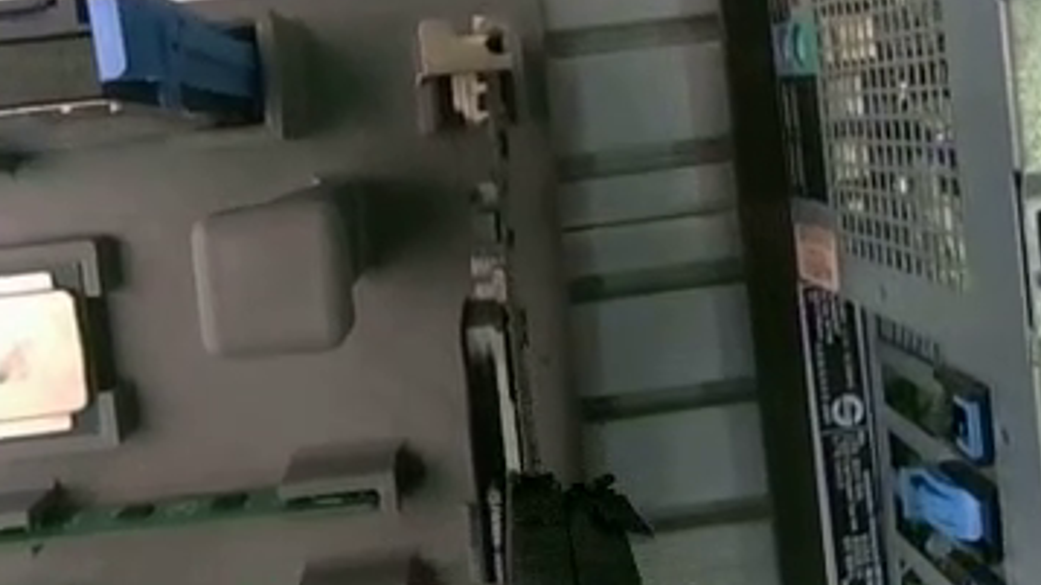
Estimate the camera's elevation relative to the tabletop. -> 0.372 meters
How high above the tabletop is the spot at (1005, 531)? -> 0.150 meters
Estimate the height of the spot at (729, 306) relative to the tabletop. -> 0.000 meters
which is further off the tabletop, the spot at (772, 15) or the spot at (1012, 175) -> The spot at (1012, 175)
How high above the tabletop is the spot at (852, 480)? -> 0.017 meters
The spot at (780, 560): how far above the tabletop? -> 0.000 meters
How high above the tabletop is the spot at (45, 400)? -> 0.025 meters
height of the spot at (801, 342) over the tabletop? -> 0.016 meters
